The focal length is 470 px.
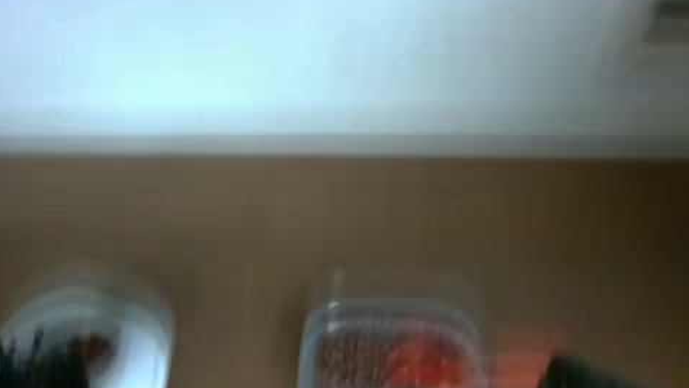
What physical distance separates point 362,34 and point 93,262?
0.439 metres

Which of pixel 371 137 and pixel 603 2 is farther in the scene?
pixel 371 137

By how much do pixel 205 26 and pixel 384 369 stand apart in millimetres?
457

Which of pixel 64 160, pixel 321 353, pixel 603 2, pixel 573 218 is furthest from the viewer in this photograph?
pixel 64 160

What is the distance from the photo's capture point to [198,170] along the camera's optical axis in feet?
2.193

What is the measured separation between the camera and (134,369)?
0.436m

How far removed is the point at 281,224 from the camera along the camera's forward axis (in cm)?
60.6

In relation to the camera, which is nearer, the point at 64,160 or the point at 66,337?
the point at 66,337

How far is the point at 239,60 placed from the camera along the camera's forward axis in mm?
625

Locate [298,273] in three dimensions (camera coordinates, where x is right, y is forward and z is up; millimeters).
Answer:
(-55, 556, -95)

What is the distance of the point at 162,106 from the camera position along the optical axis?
686 mm

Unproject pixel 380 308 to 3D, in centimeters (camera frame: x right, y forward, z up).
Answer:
(3.4, 46.3, -11.2)

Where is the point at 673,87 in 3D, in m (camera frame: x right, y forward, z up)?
(0.434, 0.644, 0.140)

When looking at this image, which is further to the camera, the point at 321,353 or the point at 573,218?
the point at 573,218

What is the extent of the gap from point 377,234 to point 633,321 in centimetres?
29.3

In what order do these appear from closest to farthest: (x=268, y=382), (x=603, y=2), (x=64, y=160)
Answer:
1. (x=268, y=382)
2. (x=603, y=2)
3. (x=64, y=160)

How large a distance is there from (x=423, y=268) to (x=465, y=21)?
11.91 inches

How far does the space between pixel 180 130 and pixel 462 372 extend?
0.530m

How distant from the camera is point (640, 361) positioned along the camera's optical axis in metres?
0.492

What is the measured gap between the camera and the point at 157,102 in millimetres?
679

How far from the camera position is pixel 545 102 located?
66.6 centimetres

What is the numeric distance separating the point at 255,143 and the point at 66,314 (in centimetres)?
35.1

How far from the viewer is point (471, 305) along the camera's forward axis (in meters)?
0.530
